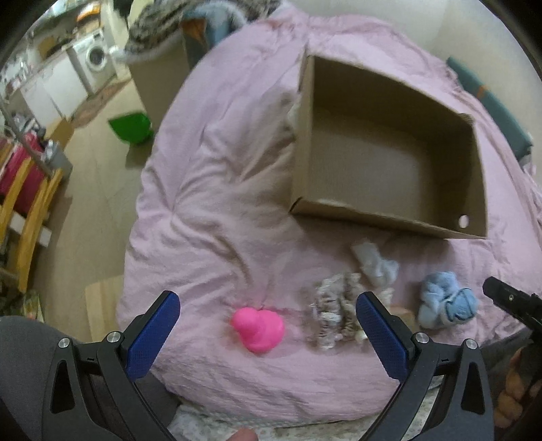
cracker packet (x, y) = Not in view.
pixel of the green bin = (131,127)
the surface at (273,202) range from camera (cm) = 25.8
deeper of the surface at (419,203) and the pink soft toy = surface at (419,203)
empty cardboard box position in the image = (383,217)
